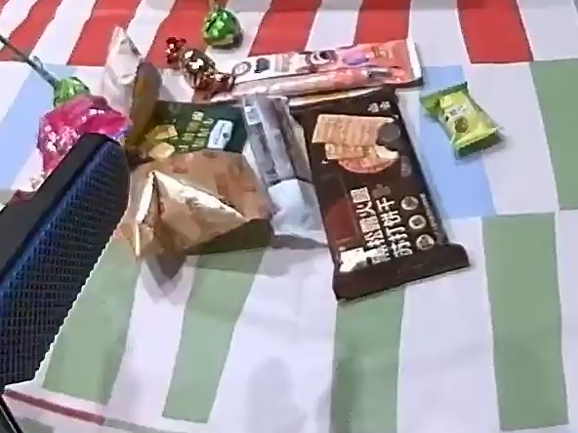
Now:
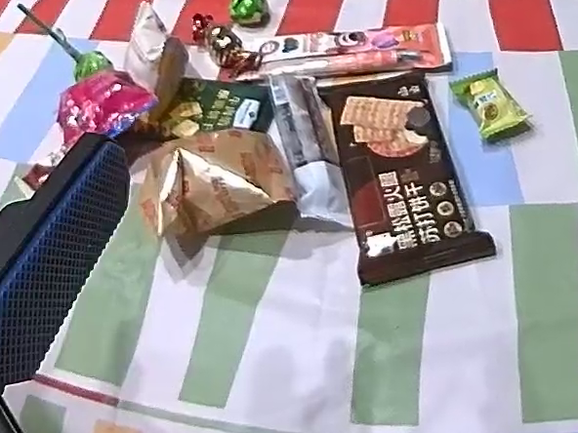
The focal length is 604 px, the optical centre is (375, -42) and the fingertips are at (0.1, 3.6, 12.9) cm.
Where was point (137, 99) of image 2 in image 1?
[113, 124]
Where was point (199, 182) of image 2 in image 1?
[174, 204]
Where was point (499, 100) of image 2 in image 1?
[469, 113]
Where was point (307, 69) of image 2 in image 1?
[279, 89]
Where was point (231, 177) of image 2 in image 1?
[206, 198]
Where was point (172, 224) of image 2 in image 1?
[150, 245]
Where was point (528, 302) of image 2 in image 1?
[504, 312]
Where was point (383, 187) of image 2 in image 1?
[355, 203]
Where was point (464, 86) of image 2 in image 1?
[434, 100]
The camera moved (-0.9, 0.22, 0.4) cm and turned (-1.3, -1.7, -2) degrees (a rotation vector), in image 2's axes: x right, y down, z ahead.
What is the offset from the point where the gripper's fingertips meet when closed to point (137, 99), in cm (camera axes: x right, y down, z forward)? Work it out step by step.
In image 1: (113, 124)
Lens distortion: too large to triangulate
Depth ≈ 29.5 cm
Right of the camera ≈ -12.6 cm
Down from the camera ≈ 7.5 cm
Offset = (right, down, depth) - fingertips = (-12.6, 7.5, 29.5) - (0.1, 3.6, 12.9) = (-12.7, 3.9, 16.6) cm
Between the fingers? no
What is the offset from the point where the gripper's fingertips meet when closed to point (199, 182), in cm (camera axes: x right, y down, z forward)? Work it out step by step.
In image 1: (174, 204)
Lens distortion: too large to triangulate
Depth ≈ 24.7 cm
Right of the camera ≈ -7.8 cm
Down from the camera ≈ 10.0 cm
Offset = (right, down, depth) - fingertips = (-7.8, 10.0, 24.7) - (0.1, 3.6, 12.9) = (-7.9, 6.4, 11.8) cm
Between the fingers? no
